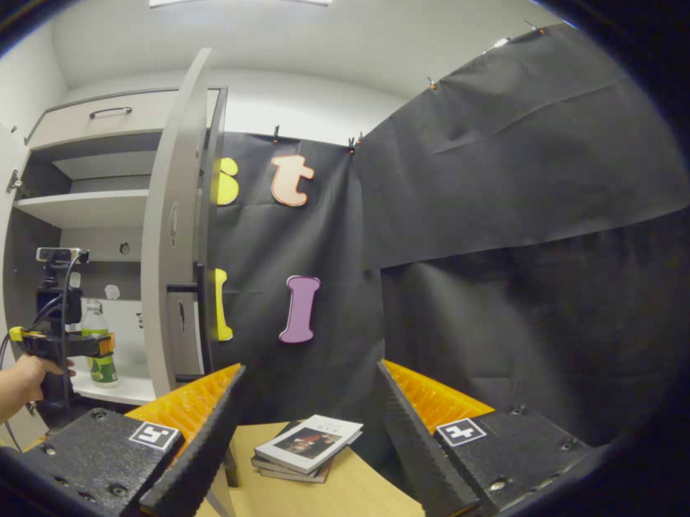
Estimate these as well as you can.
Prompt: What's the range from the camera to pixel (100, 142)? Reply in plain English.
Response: It's roughly 34.0 centimeters from the lens.

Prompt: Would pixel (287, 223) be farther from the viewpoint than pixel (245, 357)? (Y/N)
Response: Y

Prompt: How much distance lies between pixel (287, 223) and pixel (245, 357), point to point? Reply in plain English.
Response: Around 60.8 centimeters.

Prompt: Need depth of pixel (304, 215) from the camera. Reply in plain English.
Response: 105.1 centimeters from the camera.

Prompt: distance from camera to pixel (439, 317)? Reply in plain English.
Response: 71.5 centimeters.

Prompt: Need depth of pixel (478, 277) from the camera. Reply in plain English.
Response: Pixel (478, 277) sits about 66.6 centimeters away.

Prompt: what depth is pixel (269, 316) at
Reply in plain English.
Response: It's roughly 92.3 centimeters from the lens.

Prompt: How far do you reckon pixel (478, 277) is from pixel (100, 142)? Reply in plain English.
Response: 101.8 centimeters

